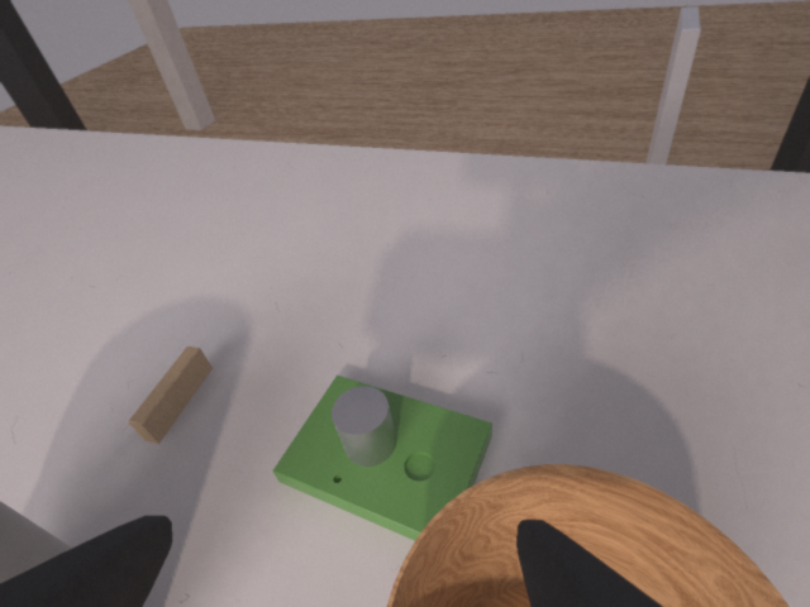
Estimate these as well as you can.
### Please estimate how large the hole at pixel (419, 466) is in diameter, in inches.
0.6 inches

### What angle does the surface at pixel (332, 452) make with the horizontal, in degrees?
0 degrees

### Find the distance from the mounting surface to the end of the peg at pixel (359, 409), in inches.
1.2 inches

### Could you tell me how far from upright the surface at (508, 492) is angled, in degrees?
3 degrees

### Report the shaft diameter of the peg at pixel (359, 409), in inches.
1.1 inches

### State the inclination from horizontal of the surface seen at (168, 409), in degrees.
90 degrees

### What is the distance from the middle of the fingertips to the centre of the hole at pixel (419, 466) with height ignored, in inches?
3.1 inches

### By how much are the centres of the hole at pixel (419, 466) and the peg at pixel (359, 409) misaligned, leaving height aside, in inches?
1.2 inches

